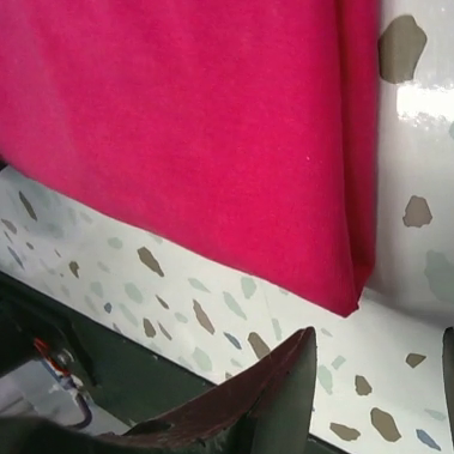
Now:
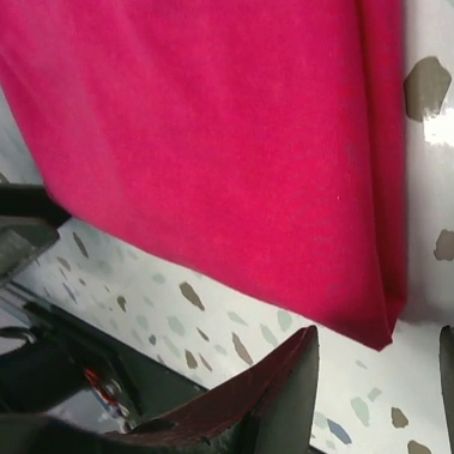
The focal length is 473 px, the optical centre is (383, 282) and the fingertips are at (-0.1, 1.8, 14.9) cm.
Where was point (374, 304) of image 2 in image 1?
[342, 270]
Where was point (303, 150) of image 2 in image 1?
[272, 107]
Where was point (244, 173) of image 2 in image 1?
[209, 129]
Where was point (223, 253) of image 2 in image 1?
[185, 215]
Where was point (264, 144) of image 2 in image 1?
[230, 99]
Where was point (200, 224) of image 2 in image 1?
[161, 184]
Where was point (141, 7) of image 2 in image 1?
out of view
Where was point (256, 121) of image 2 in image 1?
[223, 75]
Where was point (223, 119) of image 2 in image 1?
[187, 71]
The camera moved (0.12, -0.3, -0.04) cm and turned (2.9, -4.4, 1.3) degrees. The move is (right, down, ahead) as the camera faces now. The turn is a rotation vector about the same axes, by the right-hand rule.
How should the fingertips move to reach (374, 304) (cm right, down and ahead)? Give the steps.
Same point in image 1: (342, 270)
Lens distortion: small
Without the rotation = (342, 270) rotated by (-2.9, 4.4, -1.3) degrees = (378, 294)
Disparity in y = 294 − 304 = -10 px
Pixels from centre = 294 − 282 = 12 px
Depth = (focal length × move down − pixels from centre × move ahead) ÷ disparity = (473 × (-0.3) − 12 × (-0.04)) ÷ (-10) = (-141.9 − (-0.48)) ÷ (-10) = -141.42 ÷ (-10) = 14.1 cm
Right of the camera = (x − centre x) × depth ÷ focal length = (374 − 383) × 14.1 ÷ 473 = -0.3 cm
Down from the camera = (y − centre y) × depth ÷ focal length = (304 − 282) × 14.1 ÷ 473 = 0.7 cm
Offset = (right, down, depth) − fingertips = (-0.3, 0.7, 14.1) − (-0.1, 1.8, 14.9) = (-0.2, -1.1, -0.8) cm
Would the fingertips close on that exact spot? maybe
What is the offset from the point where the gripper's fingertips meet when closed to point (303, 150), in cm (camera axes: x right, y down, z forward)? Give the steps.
Same point in image 1: (272, 107)
Lens distortion: small
Without the rotation = (272, 107) rotated by (-2.9, 4.4, -1.3) degrees = (308, 138)
Disparity in y = 138 − 150 = -12 px
Pixels from centre = 138 − 282 = -144 px
Depth = (focal length × move down − pixels from centre × move ahead) ÷ disparity = (473 × (-0.3) − (-144) × (-0.04)) ÷ (-12) = (-141.9 − 5.76) ÷ (-12) = -147.66 ÷ (-12) = 12.3 cm
Right of the camera = (x − centre x) × depth ÷ focal length = (303 − 383) × 12.3 ÷ 473 = -2.1 cm
Down from the camera = (y − centre y) × depth ÷ focal length = (150 − 282) × 12.3 ÷ 473 = -3.4 cm
Offset = (right, down, depth) − fingertips = (-2.1, -3.4, 12.3) − (-0.1, 1.8, 14.9) = (-2.0, -5.2, -2.6) cm
Would the fingertips close on that exact spot? no
